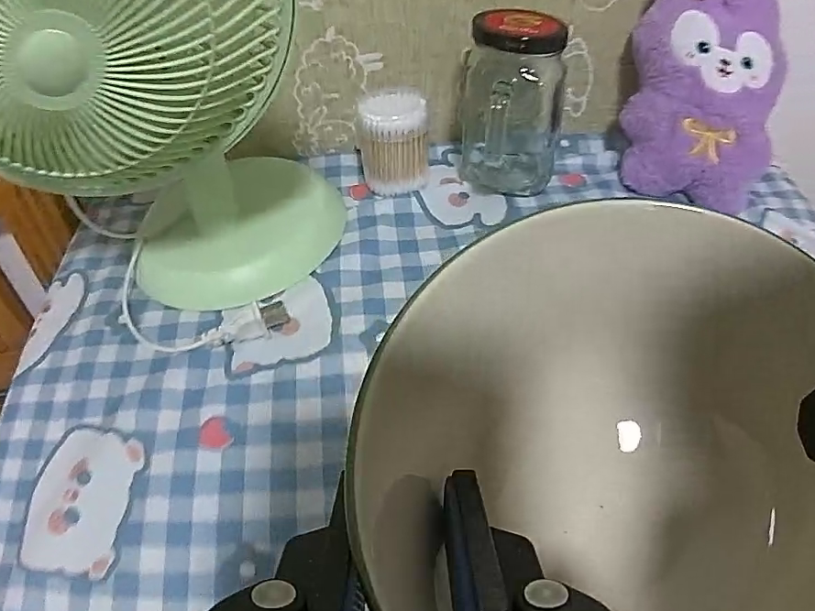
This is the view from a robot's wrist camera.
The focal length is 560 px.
Would the purple plush have to shift right in the image to move horizontally toward the green fan?
Answer: no
To crop the green fan out of this picture while leaving the purple plush in, which edge, left or right, should the crop come from?
Answer: left
Flicking between left and right images of a stereo camera here, which would appear to jump less: the green fan or the purple plush?
Answer: the purple plush
If a cord tied at the lens exactly reached the purple plush, would it be too short for the green fan?
Answer: no
